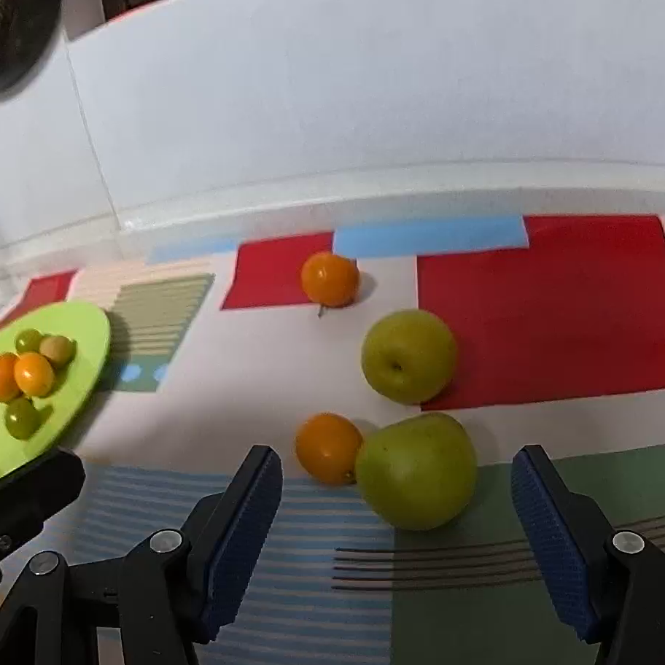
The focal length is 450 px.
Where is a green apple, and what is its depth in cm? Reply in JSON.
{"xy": [415, 469], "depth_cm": 16.4}
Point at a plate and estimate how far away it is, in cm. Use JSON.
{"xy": [71, 321], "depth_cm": 32.0}
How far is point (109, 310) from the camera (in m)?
0.35
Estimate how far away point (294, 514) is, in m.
0.20
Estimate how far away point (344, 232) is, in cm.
37.2
